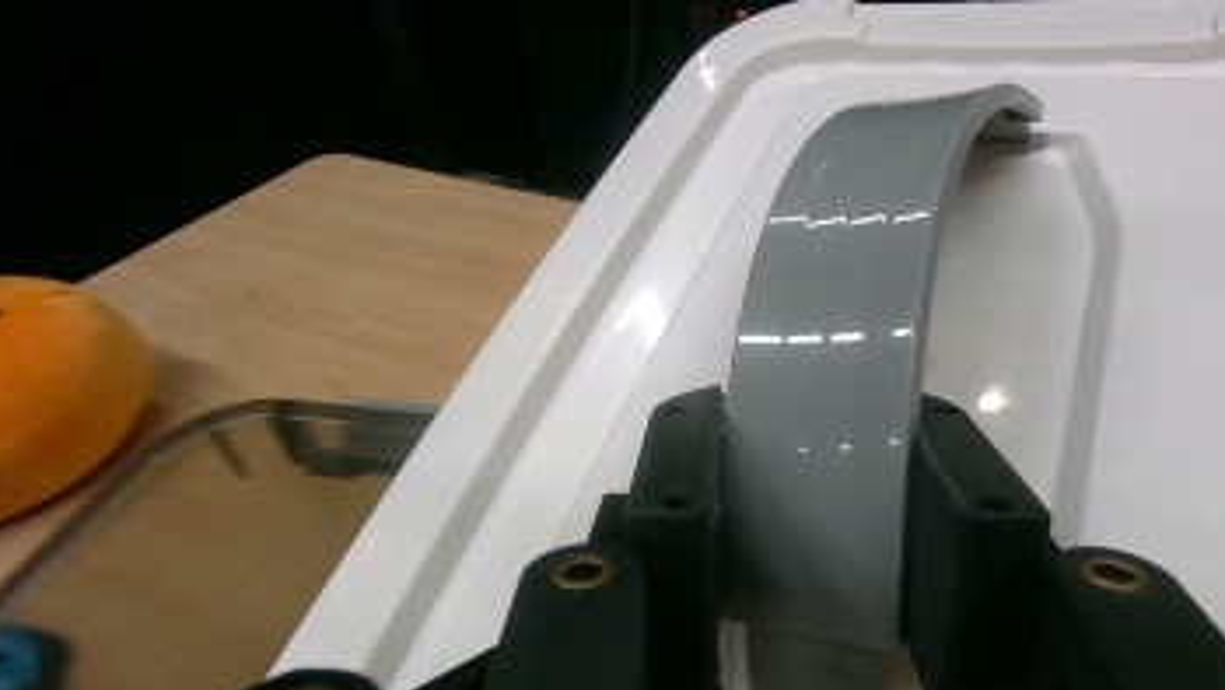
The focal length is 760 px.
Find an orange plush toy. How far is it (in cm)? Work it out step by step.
Position in the image: (47, 397)
Edges: (71, 285), (71, 485)
Size in pixels = 485 − 285 = 200 px
Actual size ≈ 10.5 cm
Distance from the camera = focal length × actual size ÷ size in pixels = 760 × 10.5 ÷ 200 = 39.9 cm
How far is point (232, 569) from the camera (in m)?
0.366
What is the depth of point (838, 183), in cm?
10.9
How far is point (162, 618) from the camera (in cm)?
34.8
